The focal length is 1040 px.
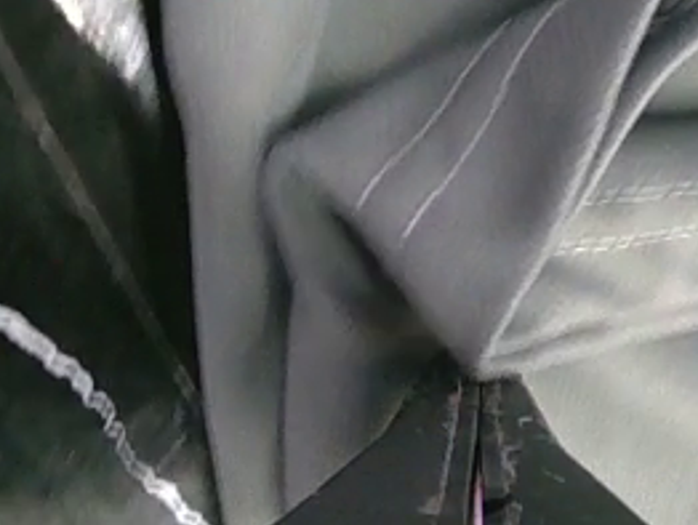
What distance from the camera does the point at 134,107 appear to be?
0.412ft

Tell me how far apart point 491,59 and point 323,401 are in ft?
0.156

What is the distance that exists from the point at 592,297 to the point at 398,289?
32mm

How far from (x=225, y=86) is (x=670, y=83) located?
6.3cm

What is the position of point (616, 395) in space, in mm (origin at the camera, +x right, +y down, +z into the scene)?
(40, 20, 151)

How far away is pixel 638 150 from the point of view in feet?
0.451

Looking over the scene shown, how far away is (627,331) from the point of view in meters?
0.144

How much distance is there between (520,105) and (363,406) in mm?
43

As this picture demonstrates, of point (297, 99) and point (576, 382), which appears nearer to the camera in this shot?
point (297, 99)

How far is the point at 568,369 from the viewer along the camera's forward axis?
14.6cm

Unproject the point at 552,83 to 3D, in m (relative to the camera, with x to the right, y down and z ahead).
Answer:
(0.024, -0.021, 0.117)

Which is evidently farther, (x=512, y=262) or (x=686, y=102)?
(x=686, y=102)

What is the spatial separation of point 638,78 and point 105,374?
76 millimetres

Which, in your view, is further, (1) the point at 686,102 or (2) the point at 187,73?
(1) the point at 686,102

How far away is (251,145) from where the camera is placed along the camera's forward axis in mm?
125

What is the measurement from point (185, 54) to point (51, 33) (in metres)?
0.014

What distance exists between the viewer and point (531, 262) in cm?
11.4

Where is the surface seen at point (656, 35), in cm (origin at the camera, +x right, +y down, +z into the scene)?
(3.9, -2.9, 12.8)

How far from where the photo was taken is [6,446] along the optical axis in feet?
0.437

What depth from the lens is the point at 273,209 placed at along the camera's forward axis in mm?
126

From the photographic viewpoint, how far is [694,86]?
14.4cm
